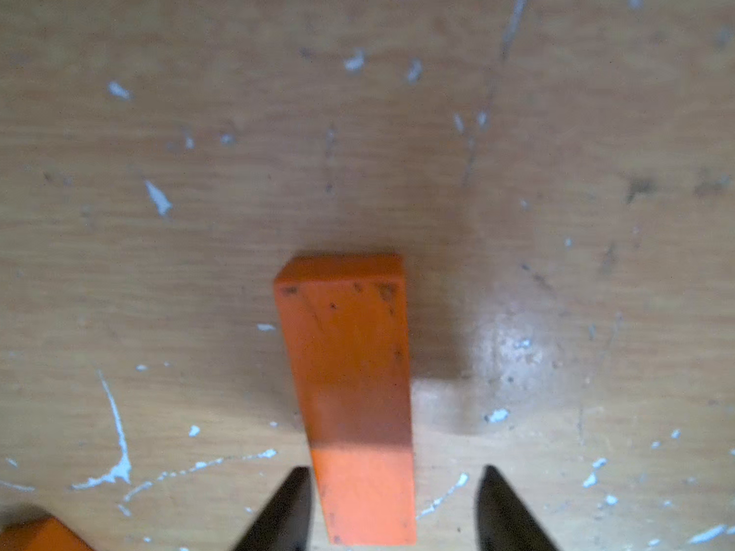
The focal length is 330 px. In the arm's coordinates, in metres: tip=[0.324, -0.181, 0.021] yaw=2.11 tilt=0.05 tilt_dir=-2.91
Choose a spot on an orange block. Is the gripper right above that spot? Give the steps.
Orange block: pixel (346, 367)
Going straight down, the gripper lands at: (388, 483)
Gap right in the picture ≈ -0.010 m
Gap up in the picture ≈ 0.040 m
Picture right, in the arm's axes = (cos(yaw), sin(yaw)) = (cos(2.11), sin(2.11)) = (-0.513, 0.858)
Picture up, in the arm's axes = (-sin(yaw), cos(yaw)) = (-0.858, -0.513)
Move = gap right × picture right + gap up × picture up = -0.010 × (-0.513, 0.858) + 0.040 × (-0.858, -0.513) = (-0.029, -0.029) m
New position = tip + move = (0.324, -0.181) + (-0.029, -0.029) = (0.295, -0.210) m
Distance to move = √((-0.029)² + (-0.029)²) = 0.041 m
Lined up (within 0.02 m)? 0.041 ≥ 0.02, so no
